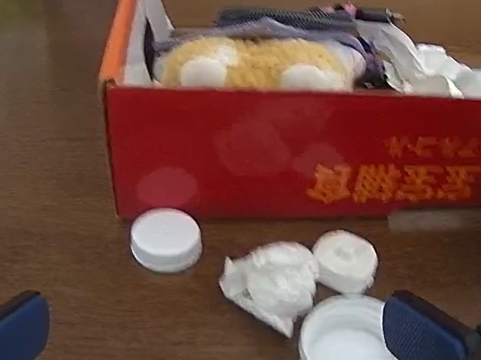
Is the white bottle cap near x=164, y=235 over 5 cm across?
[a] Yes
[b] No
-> b
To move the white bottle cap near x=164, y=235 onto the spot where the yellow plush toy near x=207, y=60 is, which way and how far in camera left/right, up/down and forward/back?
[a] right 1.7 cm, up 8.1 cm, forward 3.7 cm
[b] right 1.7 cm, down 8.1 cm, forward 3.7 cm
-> a
